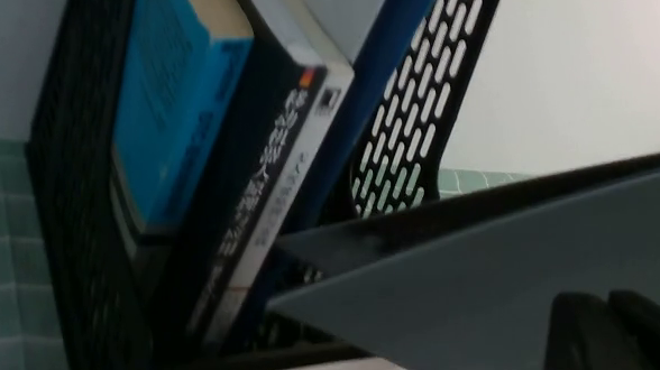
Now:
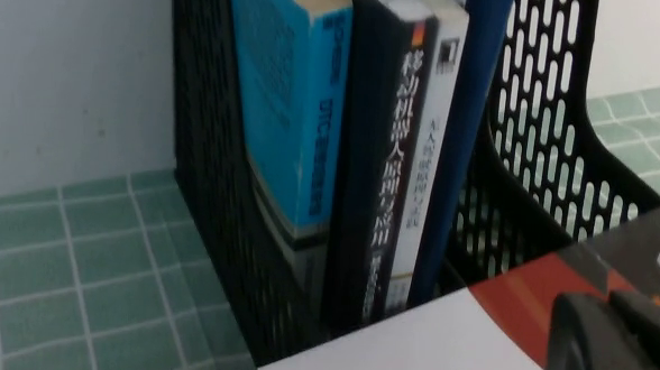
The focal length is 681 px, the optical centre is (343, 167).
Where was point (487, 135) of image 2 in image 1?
[347, 178]
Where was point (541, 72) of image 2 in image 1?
[406, 135]
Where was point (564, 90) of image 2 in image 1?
[422, 155]
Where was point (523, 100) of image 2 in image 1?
[385, 156]
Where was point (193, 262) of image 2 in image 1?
[24, 238]
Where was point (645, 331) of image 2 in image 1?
on the gripper
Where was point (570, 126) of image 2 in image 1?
[421, 188]
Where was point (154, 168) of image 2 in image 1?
[4, 137]
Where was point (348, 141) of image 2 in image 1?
[218, 156]
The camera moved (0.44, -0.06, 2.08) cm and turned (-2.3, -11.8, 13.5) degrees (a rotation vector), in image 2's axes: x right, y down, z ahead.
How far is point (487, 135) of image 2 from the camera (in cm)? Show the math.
Same point in image 1: (347, 178)
Lens distortion: small
Corrected for the turn = (347, 178) rotated by (2.3, 11.8, -13.5) degrees = (487, 133)
Shift in y = 133 − 135 = -2 px, too small to triangulate
Depth by eye ≈ 57.6 cm
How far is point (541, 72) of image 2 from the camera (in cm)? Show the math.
Same point in image 1: (406, 135)
Lens distortion: small
Corrected for the turn = (406, 135) rotated by (2.3, 11.8, -13.5) degrees = (538, 74)
Shift in x = 538 − 541 = -3 px, too small to triangulate
Depth by eye ≈ 53.4 cm
